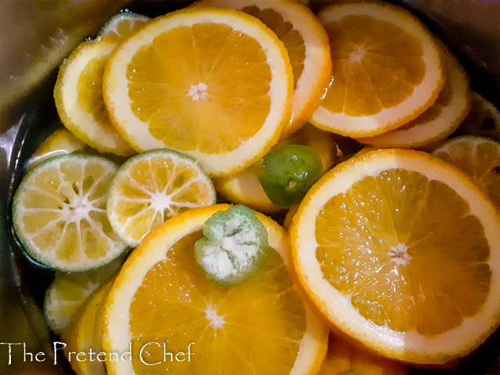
the lime slice at (67, 213)–the green citrus peel at (231, 245) distance:
6.8cm
the surface at (14, 54)–the surface at (471, 219) distance:
18.2cm
the surface at (263, 98)–the surface at (263, 306) distance:
7.6cm
estimated depth of the green citrus peel at (231, 245):
17.9cm
the lime slice at (67, 213) depth value:
19.9cm
depth reading for the surface at (14, 54):
20.3cm
